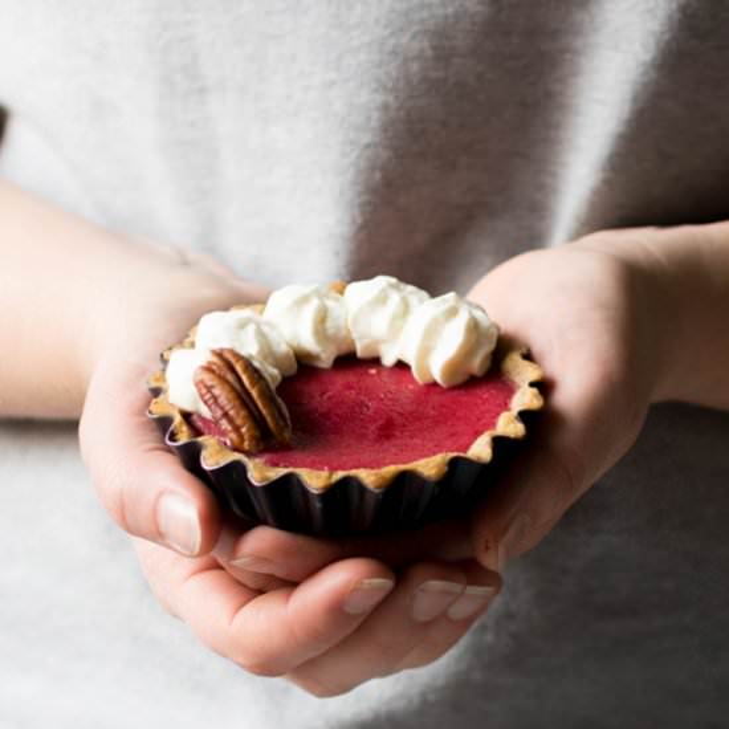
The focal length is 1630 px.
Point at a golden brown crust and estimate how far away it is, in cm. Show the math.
Position in the image: (369, 476)
Opposite edges: (175, 442), (541, 407)
Span in the image = √((541 - 175)² + (442 - 407)²) = 368 px
True span ≈ 9.4 cm
Distance = focal length · true span / span in the image = 1630 · 9.4 / 368 = 41.6 cm
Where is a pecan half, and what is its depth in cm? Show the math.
Position in the image: (243, 402)
Opposite edges: (210, 359), (276, 444)
Span in the image = √((276 - 210)² + (444 - 359)²) = 108 px
True span ≈ 2.7 cm
Distance = focal length · true span / span in the image = 1630 · 2.7 / 108 = 40.8 cm
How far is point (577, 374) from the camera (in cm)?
43.6
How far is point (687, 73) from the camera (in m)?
0.488
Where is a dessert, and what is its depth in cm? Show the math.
Position in the image: (343, 406)
Opposite edges: (150, 411), (540, 398)
Span in the image = √((540 - 150)² + (411 - 398)²) = 390 px
True span ≈ 10.2 cm
Distance = focal length · true span / span in the image = 1630 · 10.2 / 390 = 42.6 cm
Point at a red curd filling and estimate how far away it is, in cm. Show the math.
Position in the image: (379, 416)
Opposite edges: (202, 430), (506, 406)
Span in the image = √((506 - 202)² + (430 - 406)²) = 305 px
True span ≈ 8.1 cm
Distance = focal length · true span / span in the image = 1630 · 8.1 / 305 = 43.3 cm
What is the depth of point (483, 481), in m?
0.417
